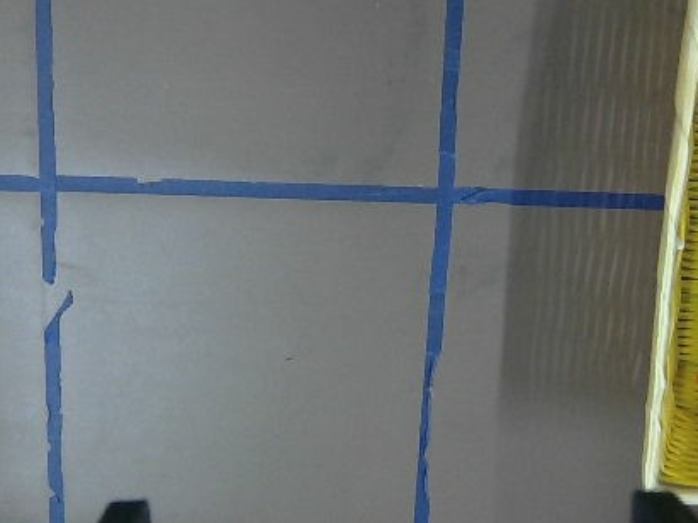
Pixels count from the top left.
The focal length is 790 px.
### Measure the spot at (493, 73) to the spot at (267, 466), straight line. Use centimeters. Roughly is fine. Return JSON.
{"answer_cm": 29}

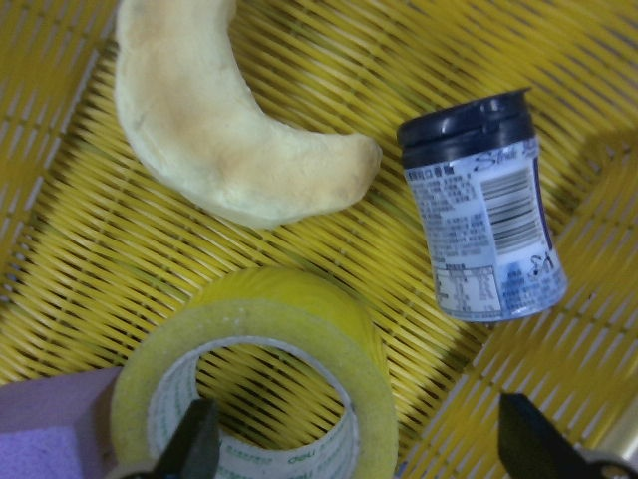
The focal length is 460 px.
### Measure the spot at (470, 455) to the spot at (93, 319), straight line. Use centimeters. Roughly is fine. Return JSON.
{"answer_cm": 18}

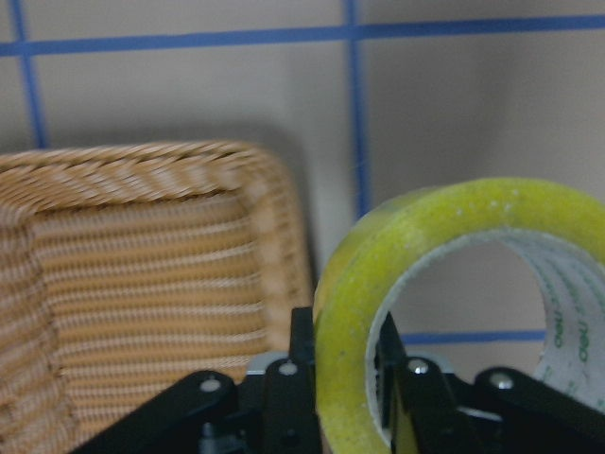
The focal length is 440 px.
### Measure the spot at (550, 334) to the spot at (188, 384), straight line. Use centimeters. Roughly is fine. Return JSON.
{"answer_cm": 15}

